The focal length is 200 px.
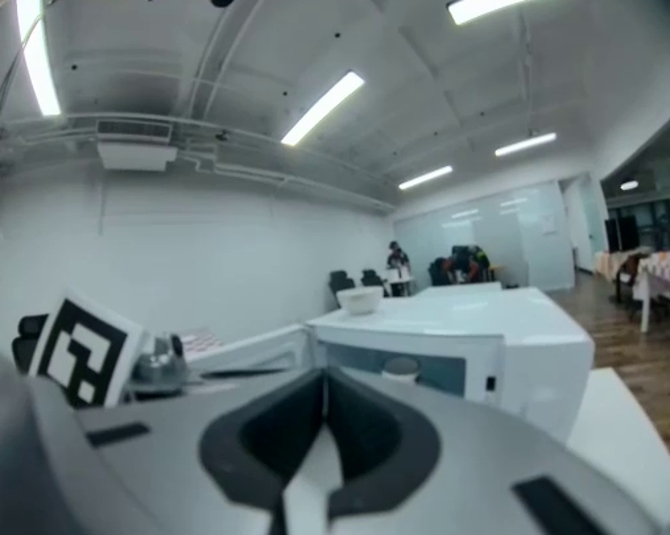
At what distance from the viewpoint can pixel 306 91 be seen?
228.7cm

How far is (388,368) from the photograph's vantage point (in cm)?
36.4

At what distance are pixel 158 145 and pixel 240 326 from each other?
273.4cm

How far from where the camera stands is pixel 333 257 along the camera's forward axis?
13.835 feet

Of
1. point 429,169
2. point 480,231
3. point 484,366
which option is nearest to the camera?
point 484,366

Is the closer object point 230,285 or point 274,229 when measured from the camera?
point 230,285

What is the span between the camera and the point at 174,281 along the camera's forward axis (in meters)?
2.306

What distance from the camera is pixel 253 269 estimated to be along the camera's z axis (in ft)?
10.156

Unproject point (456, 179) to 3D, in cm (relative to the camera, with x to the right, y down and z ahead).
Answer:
(311.2, -223.3, 442.2)

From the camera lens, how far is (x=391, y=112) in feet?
9.810

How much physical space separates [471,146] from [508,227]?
2082mm

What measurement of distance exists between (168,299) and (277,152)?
3.079 meters

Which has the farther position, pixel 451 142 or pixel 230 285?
pixel 451 142

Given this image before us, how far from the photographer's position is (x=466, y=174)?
166.73 inches

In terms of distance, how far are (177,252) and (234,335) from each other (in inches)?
59.23

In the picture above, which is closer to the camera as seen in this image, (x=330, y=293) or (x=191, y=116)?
(x=191, y=116)

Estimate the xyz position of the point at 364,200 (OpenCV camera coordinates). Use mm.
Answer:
(729, -1625, 4700)

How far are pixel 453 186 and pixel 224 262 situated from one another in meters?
5.412

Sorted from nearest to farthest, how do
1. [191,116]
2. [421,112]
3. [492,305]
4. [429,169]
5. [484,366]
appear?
[484,366] → [492,305] → [191,116] → [421,112] → [429,169]

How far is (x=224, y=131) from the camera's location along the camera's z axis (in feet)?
5.965

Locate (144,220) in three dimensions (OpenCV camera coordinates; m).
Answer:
(-2.674, -0.682, 2.086)

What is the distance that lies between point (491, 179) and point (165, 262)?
6.571 meters

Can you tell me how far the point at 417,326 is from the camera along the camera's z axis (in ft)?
0.903
